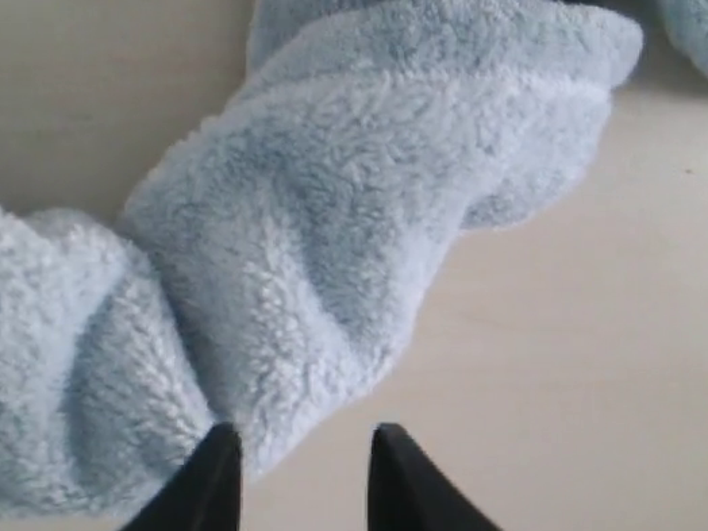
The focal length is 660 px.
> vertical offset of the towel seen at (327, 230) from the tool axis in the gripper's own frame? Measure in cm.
Up by 3 centimetres.
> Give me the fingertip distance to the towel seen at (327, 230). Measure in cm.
6 centimetres.
